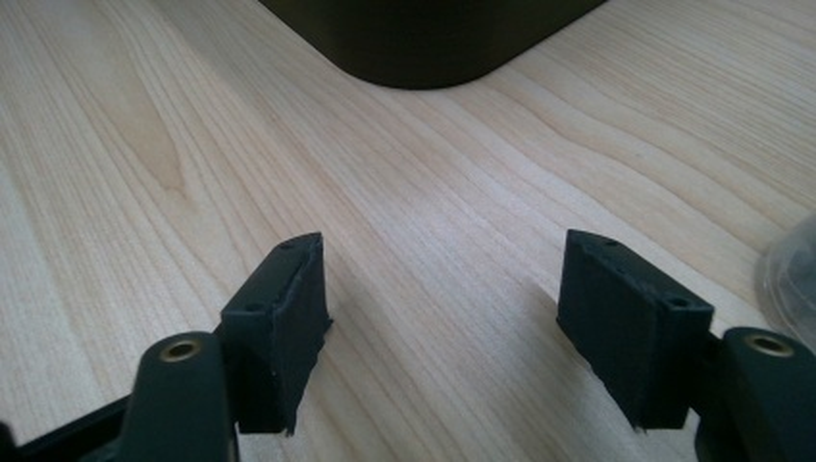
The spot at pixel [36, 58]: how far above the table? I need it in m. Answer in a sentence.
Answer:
Relative to the table, the height of the spot at pixel [36, 58] is 0.000 m.
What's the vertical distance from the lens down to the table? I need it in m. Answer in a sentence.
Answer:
The camera is 0.102 m above the table.
